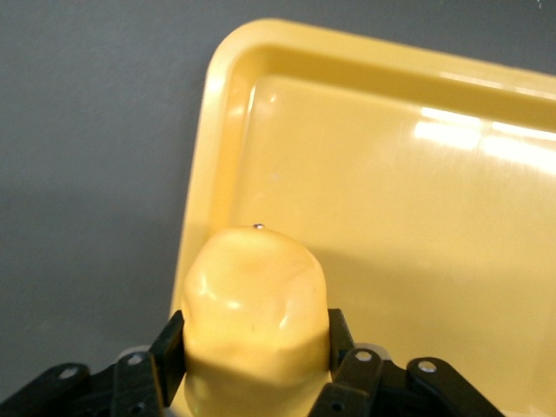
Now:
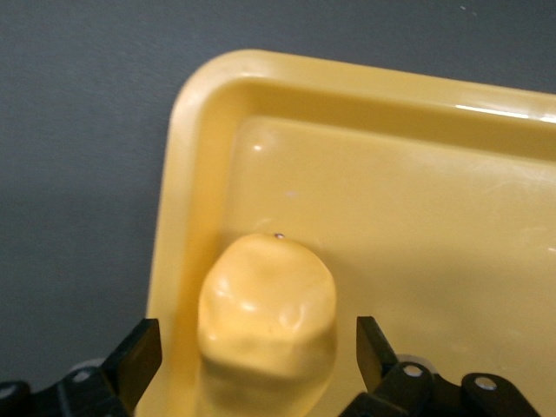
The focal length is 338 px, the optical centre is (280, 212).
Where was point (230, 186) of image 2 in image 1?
[245, 132]
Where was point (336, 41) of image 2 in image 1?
[332, 17]
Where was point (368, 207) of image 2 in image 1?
[355, 151]
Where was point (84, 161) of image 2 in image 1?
[121, 110]
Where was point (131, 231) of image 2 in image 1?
[160, 170]
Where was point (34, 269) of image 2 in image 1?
[75, 203]
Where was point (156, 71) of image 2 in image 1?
[184, 36]
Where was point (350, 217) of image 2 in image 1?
[341, 159]
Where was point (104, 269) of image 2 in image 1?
[137, 202]
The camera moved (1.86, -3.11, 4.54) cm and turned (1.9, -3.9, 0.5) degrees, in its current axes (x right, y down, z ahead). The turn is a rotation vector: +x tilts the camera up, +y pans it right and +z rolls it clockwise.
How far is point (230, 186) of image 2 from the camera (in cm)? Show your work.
In image 1: (245, 132)
Lens distortion: small
Corrected for the turn = (245, 132) rotated by (-1.9, 3.9, -0.5) degrees = (268, 144)
Shift in y = 144 − 186 = -42 px
Pixels from centre = 144 − 212 = -68 px
Depth = (focal length × move down − pixels from centre × move ahead) ÷ shift = (338 × (-3.11) − (-68) × 4.54) ÷ (-42) = (-1051.18 − (-308.72)) ÷ (-42) = -742.46 ÷ (-42) = 17.7 cm
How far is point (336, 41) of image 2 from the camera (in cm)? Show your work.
In image 1: (332, 17)
Lens distortion: small
Corrected for the turn = (332, 17) rotated by (-1.9, 3.9, -0.5) degrees = (353, 29)
Shift in x = 353 − 336 = 17 px
Pixels from centre = 353 − 280 = 73 px
Depth = (focal length × move right − pixels from centre × move ahead) ÷ shift = (338 × 1.86 − 73 × 4.54) ÷ 17 = (628.68 − 331.42) ÷ 17 = 297.26 ÷ 17 = 17.5 cm
